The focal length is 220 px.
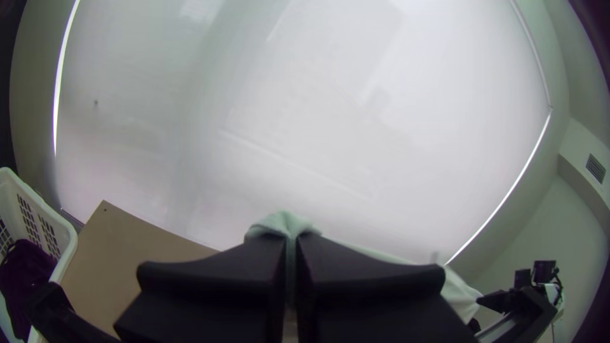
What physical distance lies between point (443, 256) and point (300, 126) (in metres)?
1.025

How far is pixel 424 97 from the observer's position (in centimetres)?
45.9

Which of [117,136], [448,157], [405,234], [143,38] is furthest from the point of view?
[405,234]

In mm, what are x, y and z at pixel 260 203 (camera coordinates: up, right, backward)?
(-75, -78, -586)

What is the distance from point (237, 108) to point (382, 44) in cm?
35.5

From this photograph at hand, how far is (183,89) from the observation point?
1.368ft

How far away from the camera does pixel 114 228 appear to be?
368 mm

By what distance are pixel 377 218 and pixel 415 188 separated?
159 mm

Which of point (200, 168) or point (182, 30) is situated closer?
point (182, 30)

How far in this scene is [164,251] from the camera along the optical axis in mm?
413

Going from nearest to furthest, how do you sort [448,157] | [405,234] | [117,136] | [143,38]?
1. [143,38]
2. [117,136]
3. [448,157]
4. [405,234]

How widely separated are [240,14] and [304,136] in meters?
0.308

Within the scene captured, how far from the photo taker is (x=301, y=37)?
0.380m

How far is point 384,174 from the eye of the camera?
573mm

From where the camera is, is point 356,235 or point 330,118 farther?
point 356,235

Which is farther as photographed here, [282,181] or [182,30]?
[282,181]

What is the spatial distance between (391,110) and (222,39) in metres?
0.415

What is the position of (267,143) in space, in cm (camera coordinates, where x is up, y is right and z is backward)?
(7.4, -5.1, -50.2)

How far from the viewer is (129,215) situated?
1.386 ft

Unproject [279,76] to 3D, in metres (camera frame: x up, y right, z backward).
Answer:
(0.206, -0.022, -0.422)

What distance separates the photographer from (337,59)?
1.342 feet

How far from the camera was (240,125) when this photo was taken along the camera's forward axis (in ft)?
1.557

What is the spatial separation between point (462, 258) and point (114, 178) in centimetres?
159.8
